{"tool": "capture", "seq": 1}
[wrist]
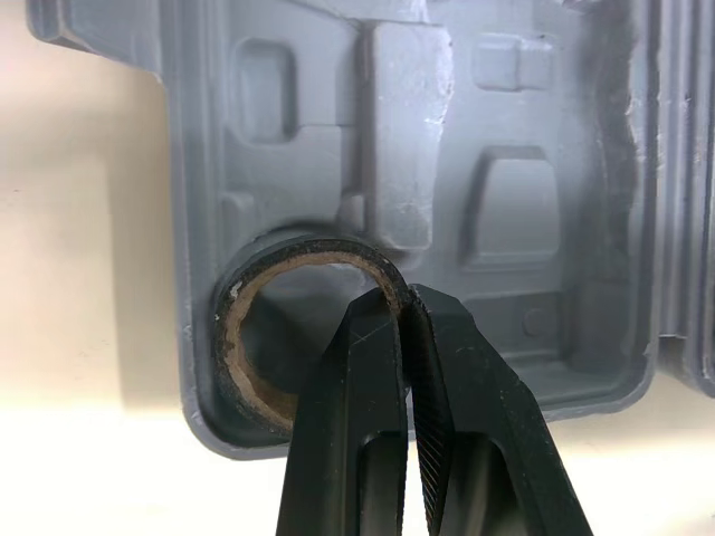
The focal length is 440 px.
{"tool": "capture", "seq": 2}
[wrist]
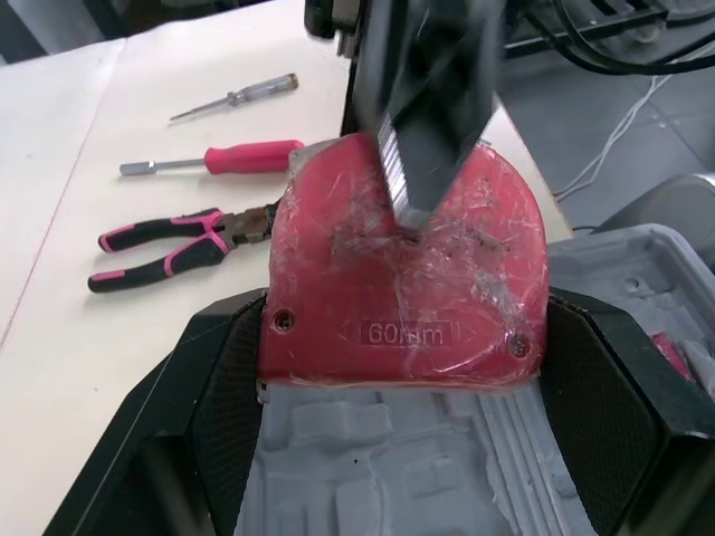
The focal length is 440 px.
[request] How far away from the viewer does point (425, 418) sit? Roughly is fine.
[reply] 21 centimeters
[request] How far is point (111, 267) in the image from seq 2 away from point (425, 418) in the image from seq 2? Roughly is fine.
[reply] 25 centimeters
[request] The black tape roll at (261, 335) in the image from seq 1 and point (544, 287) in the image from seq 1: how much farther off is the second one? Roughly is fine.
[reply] 2 centimeters
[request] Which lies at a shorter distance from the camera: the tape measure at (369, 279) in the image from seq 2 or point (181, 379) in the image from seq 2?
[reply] Point (181, 379) in the image from seq 2
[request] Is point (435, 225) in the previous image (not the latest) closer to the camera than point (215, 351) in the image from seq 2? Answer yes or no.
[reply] No
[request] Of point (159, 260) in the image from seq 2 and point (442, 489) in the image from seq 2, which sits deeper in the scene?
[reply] Point (159, 260) in the image from seq 2
